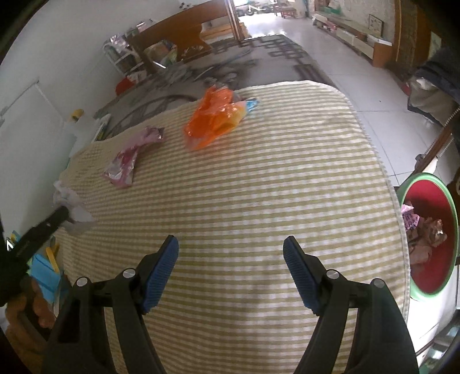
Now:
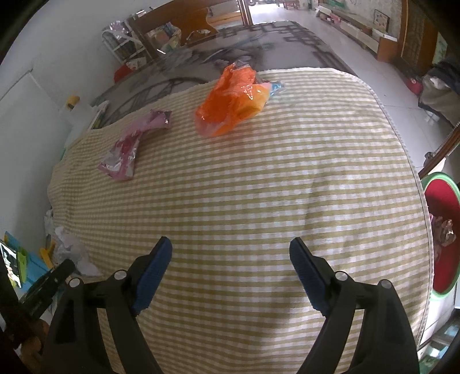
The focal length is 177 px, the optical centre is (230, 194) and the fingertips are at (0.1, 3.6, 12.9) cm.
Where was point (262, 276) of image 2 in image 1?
[244, 275]
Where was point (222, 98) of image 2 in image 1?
[204, 117]
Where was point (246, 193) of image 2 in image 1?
[222, 197]
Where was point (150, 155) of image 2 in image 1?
[146, 166]
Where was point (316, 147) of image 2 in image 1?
[284, 155]
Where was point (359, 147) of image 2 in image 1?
[326, 152]
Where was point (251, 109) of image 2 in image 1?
[227, 125]
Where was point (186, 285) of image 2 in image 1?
[180, 283]
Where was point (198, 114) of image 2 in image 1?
[186, 130]
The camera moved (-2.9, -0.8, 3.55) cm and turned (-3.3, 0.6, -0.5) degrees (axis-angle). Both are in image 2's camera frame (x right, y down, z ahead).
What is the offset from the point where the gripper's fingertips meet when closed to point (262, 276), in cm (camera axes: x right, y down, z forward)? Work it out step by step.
Match in image 1: (244, 275)
Lens distortion: too large to triangulate
Depth ≈ 14.9 cm
Right of the camera ≈ 2.9 cm
Down from the camera ≈ 7.6 cm
From the fingertips = (right, down, depth) - fingertips = (2.9, 7.6, 14.9) - (0.1, 3.6, 12.9) = (2.8, 4.0, 2.0) cm
Would the fingertips close on that exact spot? no
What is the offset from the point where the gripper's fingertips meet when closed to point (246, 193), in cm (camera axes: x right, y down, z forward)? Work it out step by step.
Match in image 1: (222, 197)
Lens distortion: small
Without the rotation = (222, 197) rotated by (3.3, -0.6, 0.5) degrees = (220, 187)
Parallax in x = 220 - 246 = -26 px
Pixels from centre = 220 - 230 = -10 px
Depth = (focal length × move right - pixels from centre × move ahead) / parallax = (177 × (-2.9) - (-10) × 3.55) / (-26) = (-513.3 - (-35.5)) / (-26) = -477.8 / (-26) = 18.4 cm
Right of the camera = (x - centre x) × depth / focal length = (246 - 230) × 18.4 / 177 = 1.7 cm
Down from the camera = (y - centre y) × depth / focal length = (193 - 194) × 18.4 / 177 = -0.1 cm
From the fingertips = (right, down, depth) - fingertips = (1.7, -0.1, 18.4) - (0.1, 3.6, 12.9) = (1.6, -3.7, 5.5) cm
Would the fingertips close on that exact spot? no
